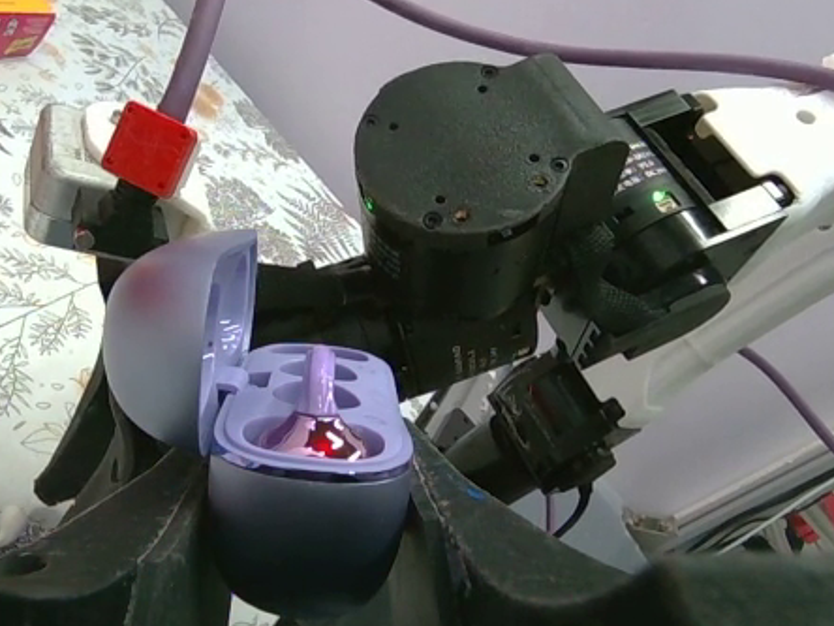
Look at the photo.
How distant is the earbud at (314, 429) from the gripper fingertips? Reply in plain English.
The gap from the gripper tips to the earbud at (314, 429) is around 2.0 inches.

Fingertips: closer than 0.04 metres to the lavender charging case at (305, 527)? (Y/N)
N

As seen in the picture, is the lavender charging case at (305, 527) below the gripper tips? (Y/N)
Y.

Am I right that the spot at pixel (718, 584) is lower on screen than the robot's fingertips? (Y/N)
Y.

